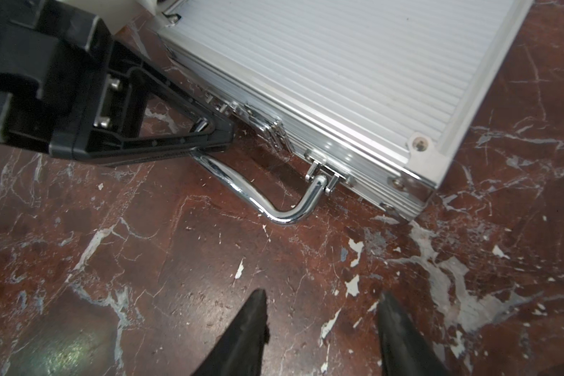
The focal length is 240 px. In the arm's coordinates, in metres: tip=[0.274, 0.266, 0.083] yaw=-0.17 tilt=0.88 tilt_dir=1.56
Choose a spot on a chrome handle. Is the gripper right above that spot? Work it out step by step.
Chrome handle: at (227, 175)
Going straight down, the gripper lands at: (341, 289)
Gap right in the picture ≈ -0.069 m
Gap up in the picture ≈ 0.064 m
Picture right, in the arm's axes = (cos(yaw), sin(yaw)) = (cos(-0.17), sin(-0.17)) = (0.986, -0.169)
Picture up, in the arm's axes = (-sin(yaw), cos(yaw)) = (0.169, 0.986)
Move = gap right × picture right + gap up × picture up = -0.069 × (0.986, -0.169) + 0.064 × (0.169, 0.986) = (-0.057, 0.075) m
Goal = tip + move = (0.274, 0.266) + (-0.057, 0.075) = (0.217, 0.341) m
Distance to move = √((-0.057)² + 0.075²) = 0.094 m
Lined up (within 0.02 m)? 0.094 ≥ 0.02, so no
